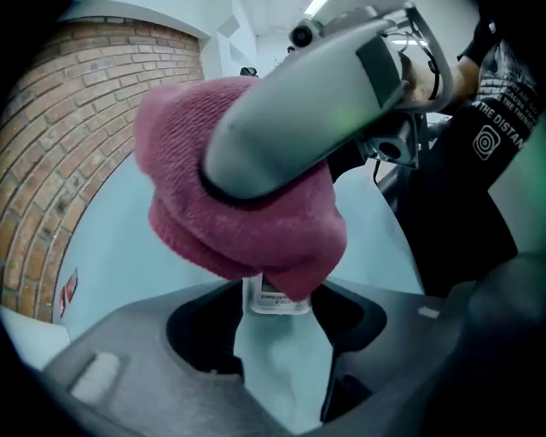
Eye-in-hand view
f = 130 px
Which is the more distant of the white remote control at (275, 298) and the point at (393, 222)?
The point at (393, 222)
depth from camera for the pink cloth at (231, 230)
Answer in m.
Approximately 0.052 m
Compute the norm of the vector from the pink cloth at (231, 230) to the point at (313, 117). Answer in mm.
Approximately 52 mm
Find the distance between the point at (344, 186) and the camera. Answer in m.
Approximately 0.184 m
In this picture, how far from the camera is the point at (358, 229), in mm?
Approximately 141 mm
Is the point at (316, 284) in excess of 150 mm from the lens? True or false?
False
